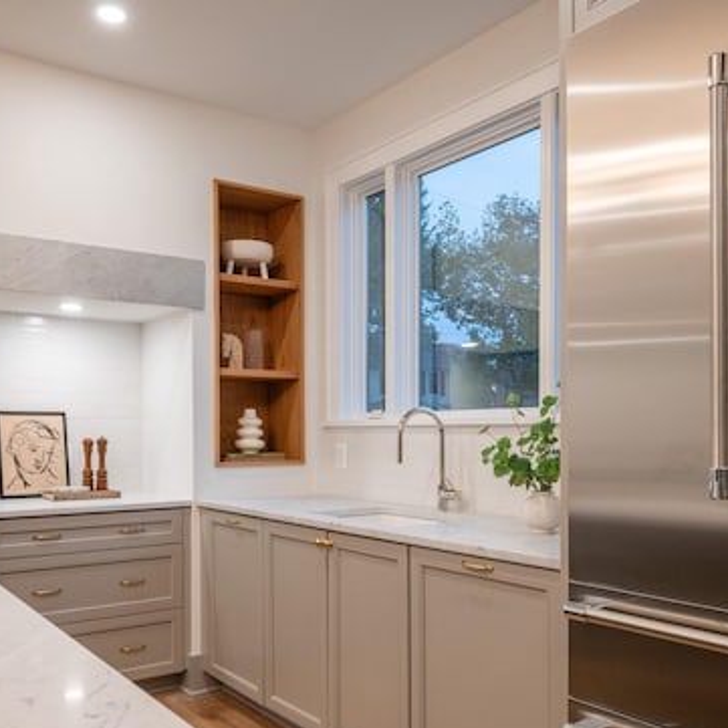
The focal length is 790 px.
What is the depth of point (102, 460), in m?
3.840
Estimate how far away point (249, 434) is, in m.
4.082
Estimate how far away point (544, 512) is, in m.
2.502
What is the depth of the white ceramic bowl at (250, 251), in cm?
403.9
